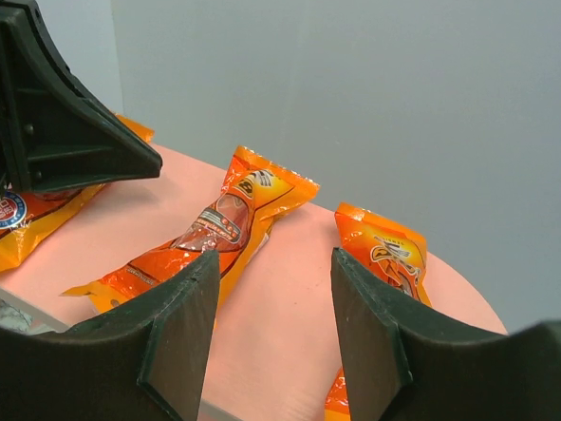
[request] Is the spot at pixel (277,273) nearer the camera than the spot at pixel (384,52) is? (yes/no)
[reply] Yes.
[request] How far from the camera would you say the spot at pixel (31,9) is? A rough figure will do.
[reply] 0.20 m.
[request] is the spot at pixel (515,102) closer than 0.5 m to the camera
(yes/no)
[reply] Yes.
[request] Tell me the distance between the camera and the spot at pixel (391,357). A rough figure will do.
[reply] 0.07 m.
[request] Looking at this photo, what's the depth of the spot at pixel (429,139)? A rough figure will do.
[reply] 0.38 m.
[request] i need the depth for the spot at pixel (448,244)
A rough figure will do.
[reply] 0.42 m.
